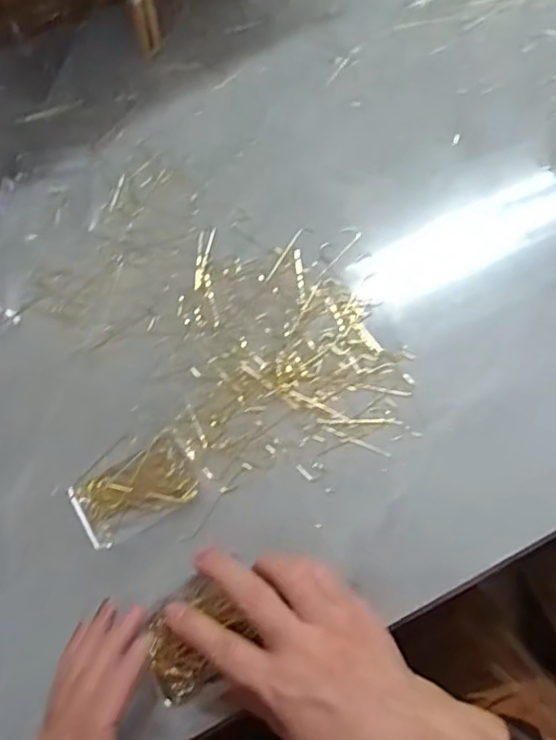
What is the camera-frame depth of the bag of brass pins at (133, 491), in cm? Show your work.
Edge pixels: (81, 522), (191, 459)
Physical size across the line of sight ≈ 8.5 cm
Size in the image = √((191 - 81)² + (522 - 459)²) = 127 px
Focal length ≈ 590 px
Depth = focal length × physical size / size in the image = 590 × 8.5 / 127 = 39.5 cm
